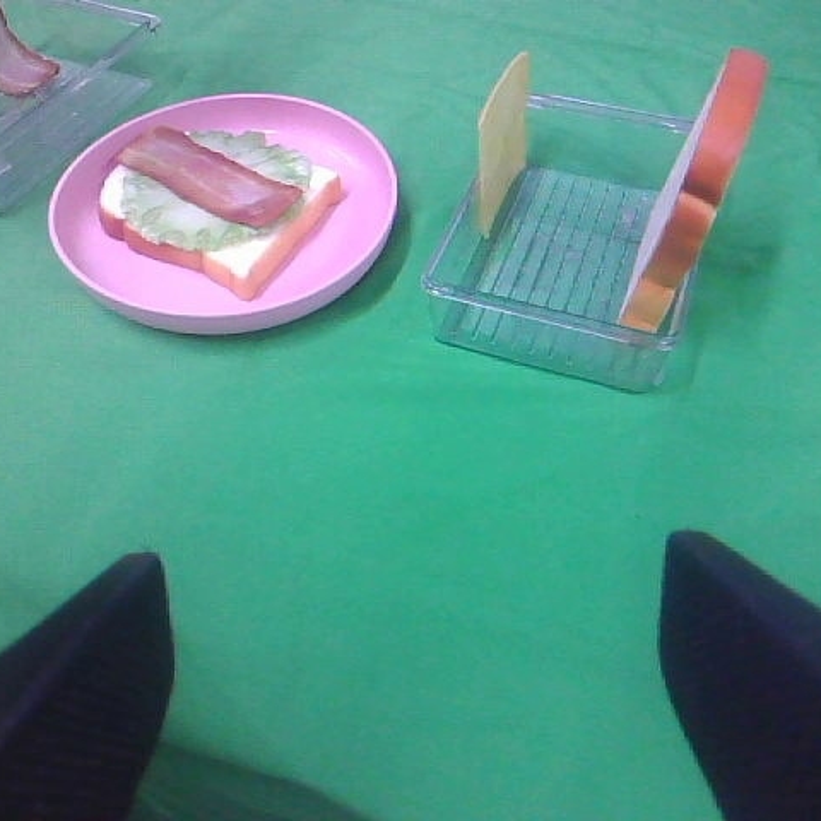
To blur out the plate at (159, 295) for privacy, which half of the image can stay sharp, right or left? -> right
To find the bacon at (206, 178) in a copy of this photo rotated 180 degrees, should you look on the left or right? -> right
If this photo were rotated 180 degrees, would the bacon end up left of centre? -> no
